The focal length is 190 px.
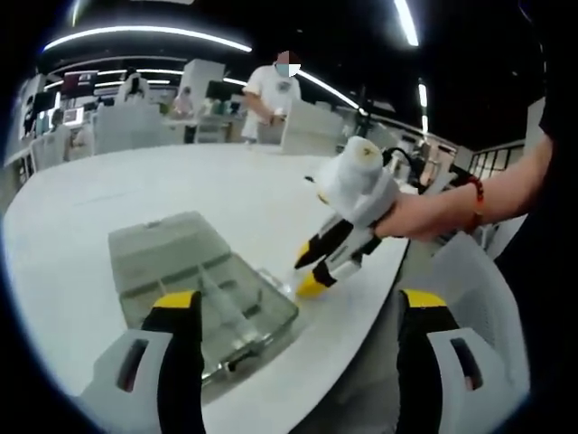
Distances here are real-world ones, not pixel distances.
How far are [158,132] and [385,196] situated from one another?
1.292 meters

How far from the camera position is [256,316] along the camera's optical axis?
0.203 m

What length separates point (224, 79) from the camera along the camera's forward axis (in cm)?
362.0

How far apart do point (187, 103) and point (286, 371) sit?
3.946 metres

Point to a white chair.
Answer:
[474,271]

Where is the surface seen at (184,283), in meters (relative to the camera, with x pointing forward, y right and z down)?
(0.184, -0.130, 0.084)

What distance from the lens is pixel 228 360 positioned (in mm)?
112

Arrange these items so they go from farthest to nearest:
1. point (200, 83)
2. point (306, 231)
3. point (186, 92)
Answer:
1. point (200, 83)
2. point (186, 92)
3. point (306, 231)

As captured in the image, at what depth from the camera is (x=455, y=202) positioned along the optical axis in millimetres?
150

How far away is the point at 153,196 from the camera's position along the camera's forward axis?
14.92 inches

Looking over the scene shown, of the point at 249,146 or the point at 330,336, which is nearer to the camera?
the point at 330,336

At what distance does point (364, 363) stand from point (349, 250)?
0.147 m

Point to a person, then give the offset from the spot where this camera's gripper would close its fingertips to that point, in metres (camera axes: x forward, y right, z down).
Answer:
[275,96], offset (1.179, -0.168, -0.940)

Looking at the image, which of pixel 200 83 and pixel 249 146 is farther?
pixel 200 83

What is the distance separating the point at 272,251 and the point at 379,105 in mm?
5328

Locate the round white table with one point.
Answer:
(117, 181)

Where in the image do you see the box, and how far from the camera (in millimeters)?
(195, 271), 192 millimeters

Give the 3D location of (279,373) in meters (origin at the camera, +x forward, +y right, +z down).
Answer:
(0.144, -0.018, 0.167)

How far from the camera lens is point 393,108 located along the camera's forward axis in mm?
4132

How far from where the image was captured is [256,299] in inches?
8.73

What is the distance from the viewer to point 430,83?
2573mm
